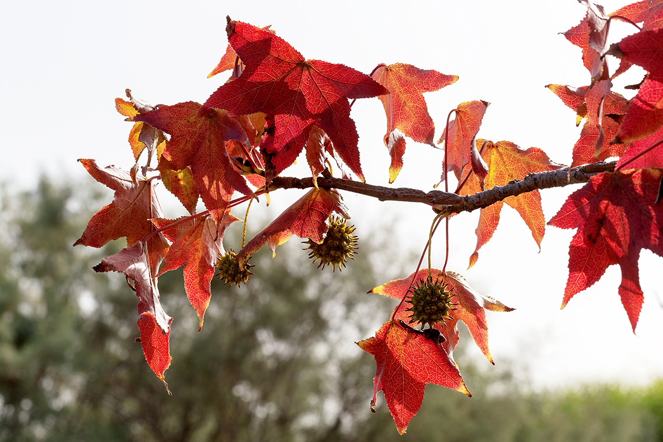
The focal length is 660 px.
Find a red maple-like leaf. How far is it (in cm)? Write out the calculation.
Pixel: (293, 95)
Endpoints: (228, 40), (358, 136)
Apparent size = √((358 - 228)² + (136 - 40)²) = 162 px
Physical size ≈ 8.8 cm
Distance from the camera = focal length · physical size / apparent size = 660 · 8.8 / 162 = 35.9 cm
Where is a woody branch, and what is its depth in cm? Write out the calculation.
Pixel: (455, 199)
Endpoints: (269, 188), (612, 169)
Apparent size = √((612 - 269)² + (188 - 169)²) = 344 px
Physical size ≈ 18.9 cm
Distance from the camera = focal length · physical size / apparent size = 660 · 18.9 / 344 = 36.3 cm
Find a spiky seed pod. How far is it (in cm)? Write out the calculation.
Pixel: (334, 245)
Endpoints: (317, 267), (352, 225)
Apparent size = √((352 - 317)² + (267 - 225)²) = 55 px
Physical size ≈ 3.5 cm
Distance from the camera = focal length · physical size / apparent size = 660 · 3.5 / 55 = 42.0 cm
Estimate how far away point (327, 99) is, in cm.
35.8
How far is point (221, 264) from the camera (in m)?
0.429
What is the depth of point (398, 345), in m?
0.398
